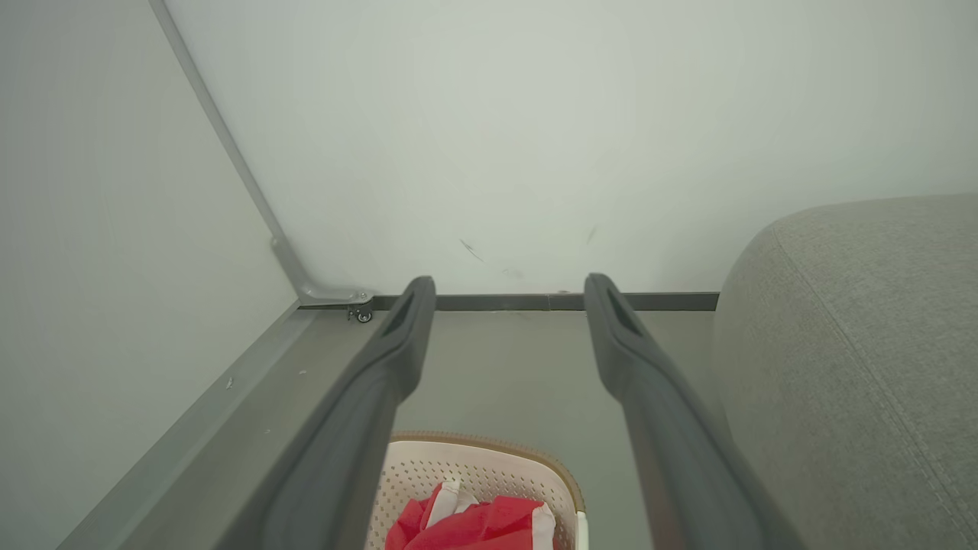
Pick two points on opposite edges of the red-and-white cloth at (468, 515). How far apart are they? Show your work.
True size ≈ 19.8 cm
Opposite edges: (401, 515), (552, 515)
Size in the image = 552 − 401 = 151 px
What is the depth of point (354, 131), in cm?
75.4
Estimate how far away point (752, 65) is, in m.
0.532
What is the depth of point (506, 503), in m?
0.461
